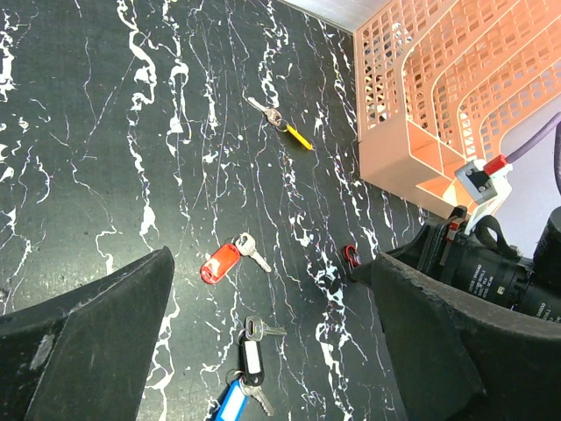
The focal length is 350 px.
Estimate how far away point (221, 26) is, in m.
0.45
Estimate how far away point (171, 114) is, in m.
0.36
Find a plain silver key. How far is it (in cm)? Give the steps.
Location: (244, 243)
Endpoints: (238, 237), (271, 270)
Size in pixels = sqrt((271 - 238)**2 + (270 - 237)**2) = 47 px
Real size ~ 5.2 cm
Distance = focal length * real size / size in pixels = 350 * 5.2 / 47 = 38.7 cm
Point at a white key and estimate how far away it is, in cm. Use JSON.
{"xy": [250, 390], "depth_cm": 32.4}
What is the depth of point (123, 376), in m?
0.10
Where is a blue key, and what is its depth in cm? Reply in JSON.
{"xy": [232, 407], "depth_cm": 30.7}
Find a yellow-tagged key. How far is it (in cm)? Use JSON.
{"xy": [294, 133], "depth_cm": 45.7}
